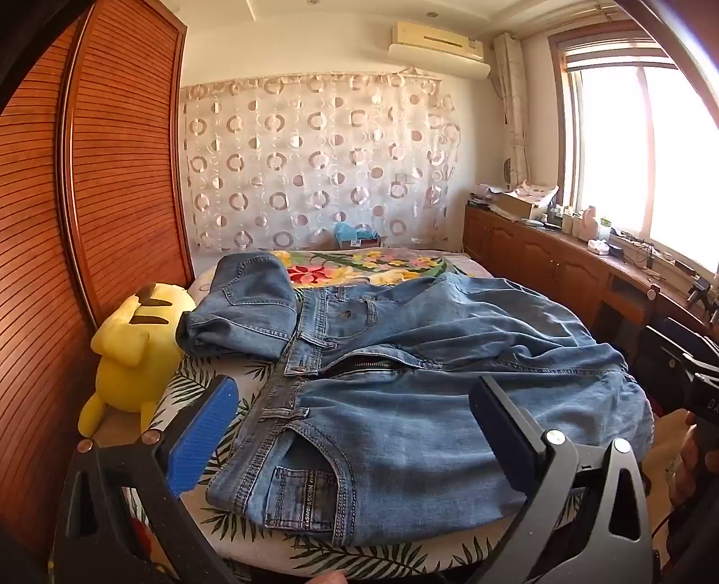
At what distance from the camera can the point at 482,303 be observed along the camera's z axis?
431mm

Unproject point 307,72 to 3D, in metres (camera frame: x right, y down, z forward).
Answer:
(-0.352, -1.714, 1.534)

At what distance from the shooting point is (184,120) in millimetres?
1526

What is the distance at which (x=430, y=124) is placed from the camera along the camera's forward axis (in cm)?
181.3

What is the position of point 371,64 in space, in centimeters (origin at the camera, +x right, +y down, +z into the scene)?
(13.2, -182.8, 155.4)

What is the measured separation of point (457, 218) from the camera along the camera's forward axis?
2.182 m

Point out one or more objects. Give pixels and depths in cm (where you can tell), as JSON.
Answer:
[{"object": "yellow plush toy", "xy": [130, 354], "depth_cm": 40.9}, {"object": "wooden louvred wardrobe", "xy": [89, 202]}, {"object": "floral sheet", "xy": [359, 263], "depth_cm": 137.0}, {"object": "wooden cabinet", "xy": [565, 261], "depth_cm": 119.5}]

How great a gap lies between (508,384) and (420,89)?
227.7 cm

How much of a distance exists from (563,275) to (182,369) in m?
1.669

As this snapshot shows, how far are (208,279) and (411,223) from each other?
160.1cm

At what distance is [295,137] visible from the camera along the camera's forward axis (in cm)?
175.4

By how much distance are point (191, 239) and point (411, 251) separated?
1715 mm

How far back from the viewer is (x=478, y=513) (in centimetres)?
15.0

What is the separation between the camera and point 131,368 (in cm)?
41.7

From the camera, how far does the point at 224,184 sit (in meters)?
1.818

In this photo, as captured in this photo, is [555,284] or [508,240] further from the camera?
[508,240]

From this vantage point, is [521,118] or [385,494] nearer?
[385,494]

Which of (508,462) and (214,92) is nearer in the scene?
(508,462)
